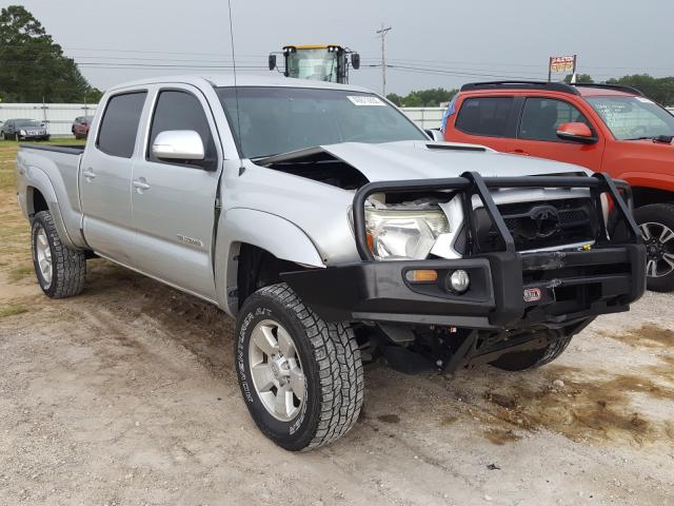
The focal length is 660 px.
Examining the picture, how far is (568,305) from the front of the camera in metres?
3.05

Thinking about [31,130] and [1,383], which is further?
[31,130]

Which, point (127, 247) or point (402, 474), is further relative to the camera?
point (127, 247)

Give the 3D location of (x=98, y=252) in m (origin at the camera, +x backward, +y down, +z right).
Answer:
(-5.32, 0.00, -1.92)

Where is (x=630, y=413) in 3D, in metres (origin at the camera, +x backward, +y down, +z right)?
(-3.69, 0.90, 1.64)

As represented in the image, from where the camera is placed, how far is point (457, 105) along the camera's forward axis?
312 inches

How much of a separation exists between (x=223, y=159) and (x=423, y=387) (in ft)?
6.01

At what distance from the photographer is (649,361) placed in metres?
4.56

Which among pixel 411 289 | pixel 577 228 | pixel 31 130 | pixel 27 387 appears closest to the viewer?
pixel 411 289

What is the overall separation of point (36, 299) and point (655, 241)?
5.84 metres

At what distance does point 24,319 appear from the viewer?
5.48 metres

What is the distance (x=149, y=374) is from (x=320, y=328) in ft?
5.76

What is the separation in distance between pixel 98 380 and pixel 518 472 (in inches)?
103

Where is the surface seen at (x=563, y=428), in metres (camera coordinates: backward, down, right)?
(-3.53, 0.94, 1.21)

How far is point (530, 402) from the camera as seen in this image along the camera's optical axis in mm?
3859

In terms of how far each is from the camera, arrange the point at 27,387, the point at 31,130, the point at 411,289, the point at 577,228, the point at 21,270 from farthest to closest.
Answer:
the point at 31,130, the point at 21,270, the point at 27,387, the point at 577,228, the point at 411,289

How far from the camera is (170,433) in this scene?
11.4 ft

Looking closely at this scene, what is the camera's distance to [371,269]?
2674 mm

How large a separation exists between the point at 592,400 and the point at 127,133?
3.58 metres

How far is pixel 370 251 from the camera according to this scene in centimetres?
276

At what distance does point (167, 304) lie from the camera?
590 cm

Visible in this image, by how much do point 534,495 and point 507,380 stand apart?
1334 mm
